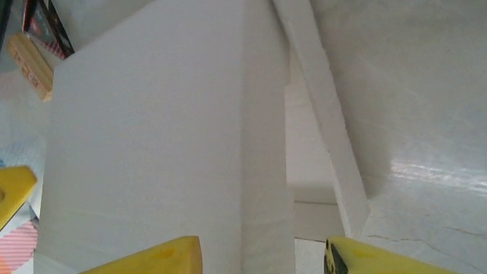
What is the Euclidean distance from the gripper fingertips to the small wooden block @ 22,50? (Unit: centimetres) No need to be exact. Distance is 32 cm.
